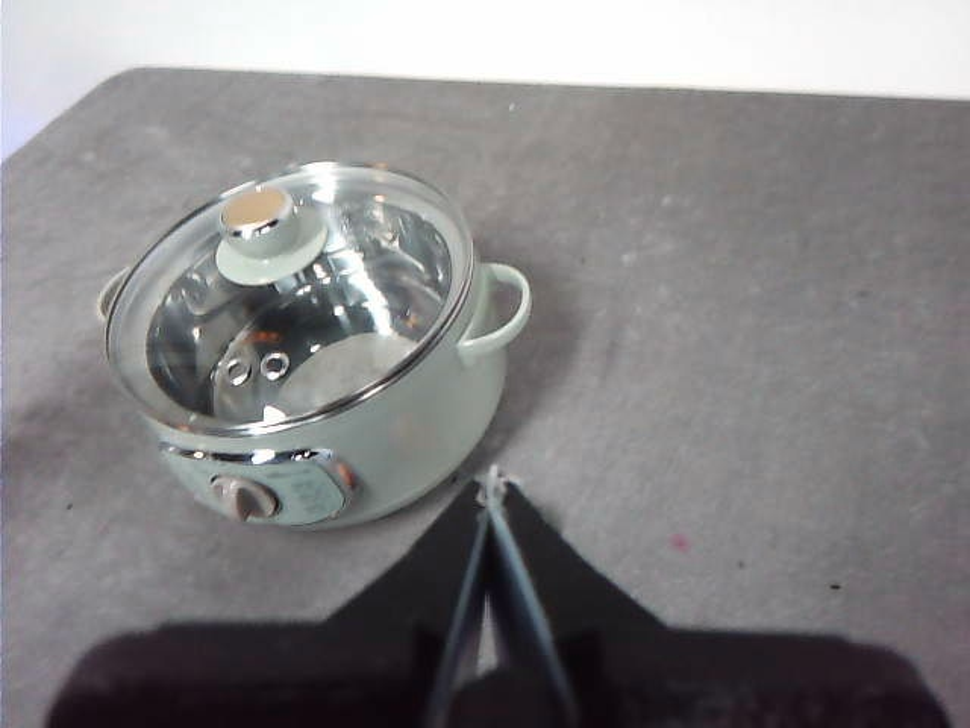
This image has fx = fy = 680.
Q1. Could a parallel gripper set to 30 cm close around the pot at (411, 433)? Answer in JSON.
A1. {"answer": true}

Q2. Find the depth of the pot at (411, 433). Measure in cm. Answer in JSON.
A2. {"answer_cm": 40.7}

